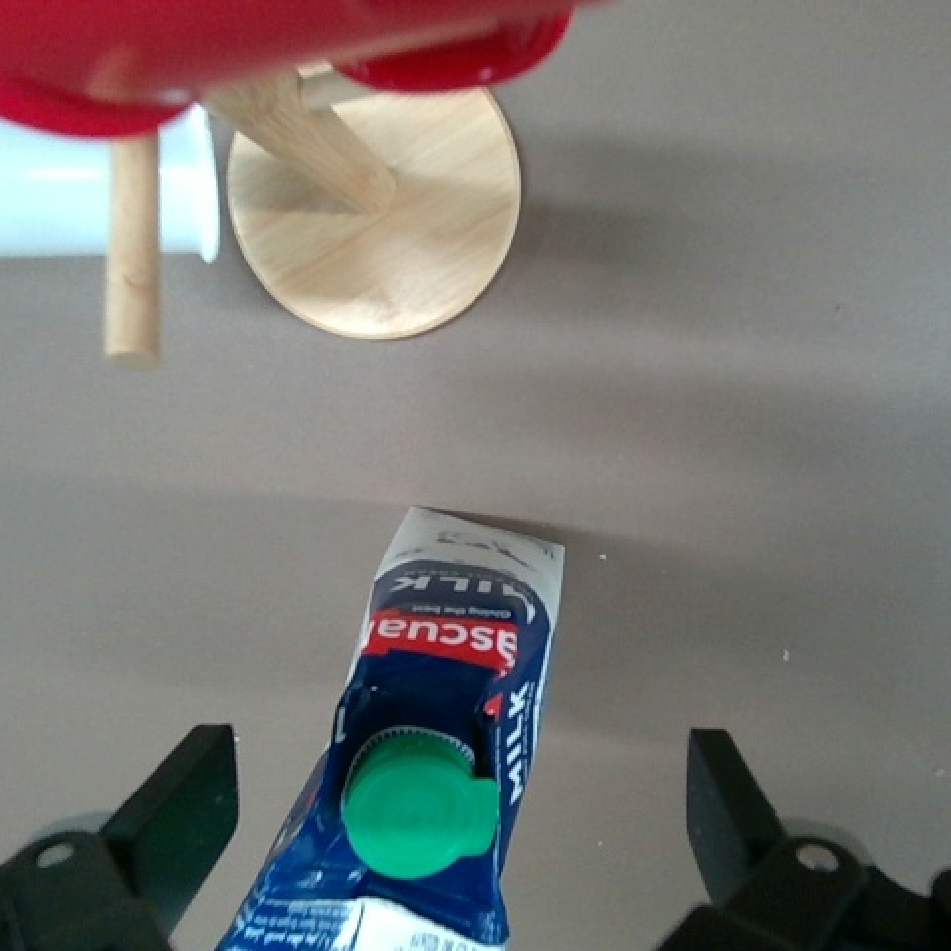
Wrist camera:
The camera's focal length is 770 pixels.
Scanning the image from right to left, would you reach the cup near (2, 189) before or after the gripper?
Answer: After
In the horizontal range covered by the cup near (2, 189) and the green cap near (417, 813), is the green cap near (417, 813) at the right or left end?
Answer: Right
